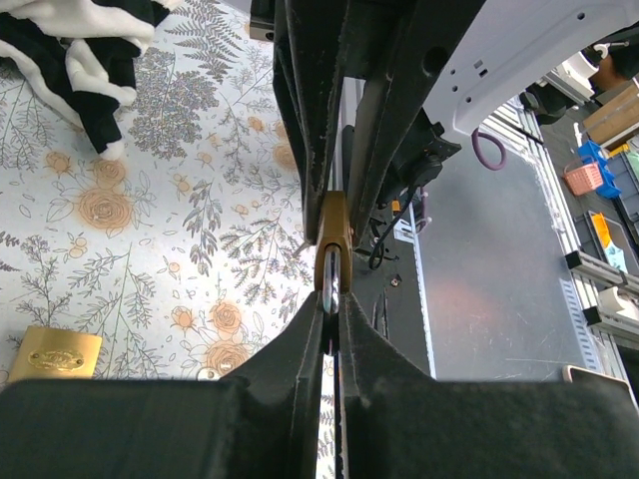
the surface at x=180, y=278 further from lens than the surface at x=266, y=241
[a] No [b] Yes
a
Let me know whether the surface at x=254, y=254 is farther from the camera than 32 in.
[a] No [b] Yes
a
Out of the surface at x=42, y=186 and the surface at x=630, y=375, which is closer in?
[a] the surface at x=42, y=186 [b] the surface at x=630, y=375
a
